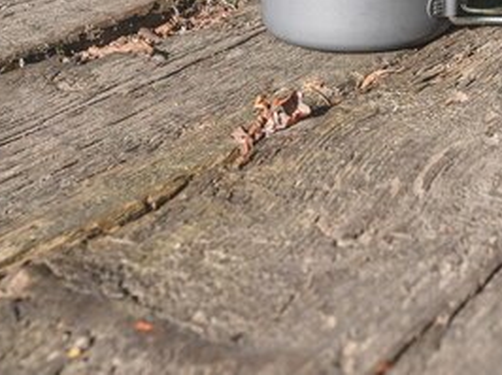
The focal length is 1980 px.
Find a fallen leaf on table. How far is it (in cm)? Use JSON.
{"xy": [123, 46], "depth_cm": 79.2}
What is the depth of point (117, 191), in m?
0.66
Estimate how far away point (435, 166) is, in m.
0.67
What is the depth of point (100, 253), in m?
0.62
